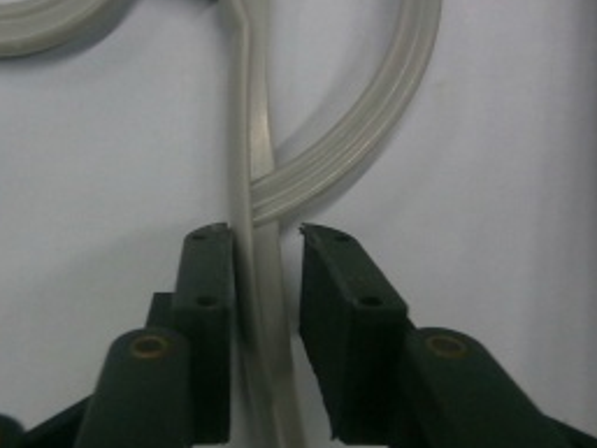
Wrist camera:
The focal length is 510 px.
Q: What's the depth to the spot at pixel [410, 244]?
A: 4.5 in
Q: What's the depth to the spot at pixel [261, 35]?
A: 4.2 in
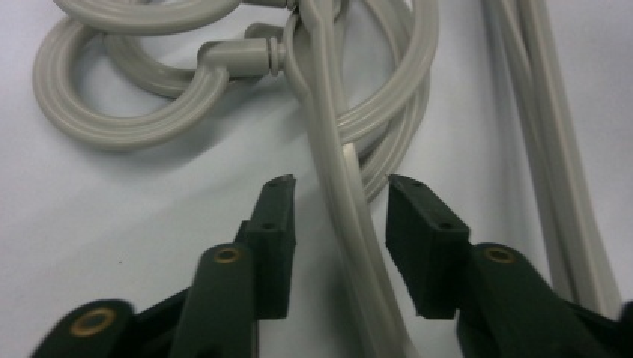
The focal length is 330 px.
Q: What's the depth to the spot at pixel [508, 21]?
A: 7.0 in
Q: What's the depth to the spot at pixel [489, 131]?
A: 6.2 in
